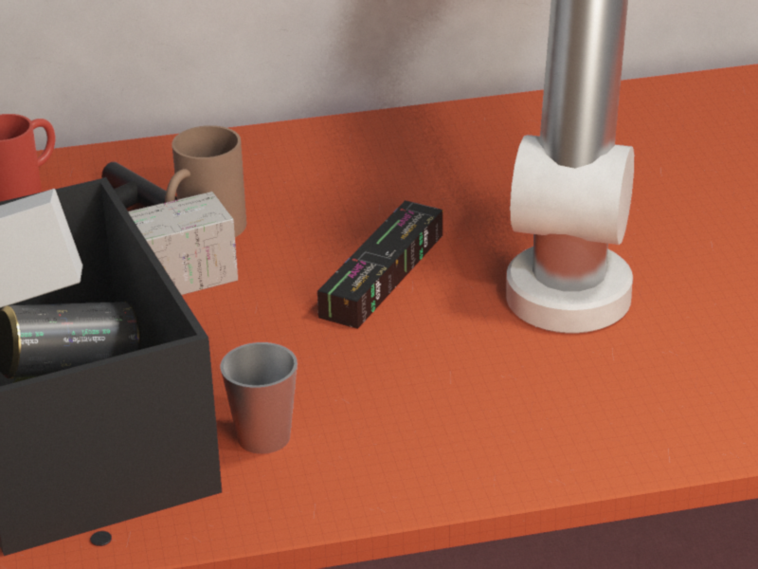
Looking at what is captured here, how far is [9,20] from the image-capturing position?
7.382 ft

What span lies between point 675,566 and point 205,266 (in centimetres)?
114.6

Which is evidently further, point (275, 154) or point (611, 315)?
point (275, 154)

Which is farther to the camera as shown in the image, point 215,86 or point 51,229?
point 215,86

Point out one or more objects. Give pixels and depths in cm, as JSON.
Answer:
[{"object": "can", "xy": [64, 336], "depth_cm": 168.7}, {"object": "cup", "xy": [261, 394], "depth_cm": 168.1}]

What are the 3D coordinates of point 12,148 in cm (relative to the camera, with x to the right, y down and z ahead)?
(-40.5, -15.0, 207.5)

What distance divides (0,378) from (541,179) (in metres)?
0.562

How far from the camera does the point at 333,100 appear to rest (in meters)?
2.402

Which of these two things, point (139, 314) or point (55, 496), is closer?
point (55, 496)

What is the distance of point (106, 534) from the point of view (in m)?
1.637

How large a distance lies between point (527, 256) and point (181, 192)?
38.1cm

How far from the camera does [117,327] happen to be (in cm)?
171.4

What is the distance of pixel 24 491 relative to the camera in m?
1.593

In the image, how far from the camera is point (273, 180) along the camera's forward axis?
2.148 metres

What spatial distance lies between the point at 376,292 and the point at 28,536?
0.469 meters

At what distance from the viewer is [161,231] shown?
6.281 ft

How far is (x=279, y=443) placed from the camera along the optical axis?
68.05 inches

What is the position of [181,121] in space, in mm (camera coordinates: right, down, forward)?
(-250, -205, 2372)
